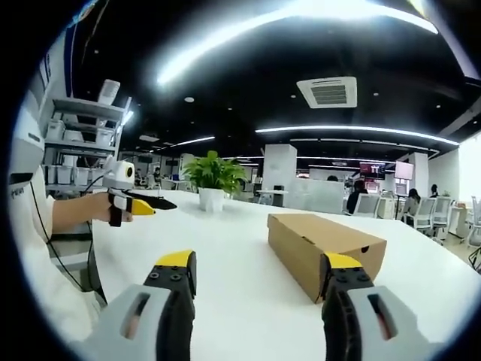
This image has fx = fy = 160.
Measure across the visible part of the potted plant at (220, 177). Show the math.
Real span ≈ 27.1 cm
Edges: (198, 190), (240, 166)
Span in pixels = √((240 - 198)² + (190 - 166)²) = 48 px
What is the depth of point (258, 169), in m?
5.39
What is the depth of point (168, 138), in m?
4.96
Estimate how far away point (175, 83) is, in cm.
228.5
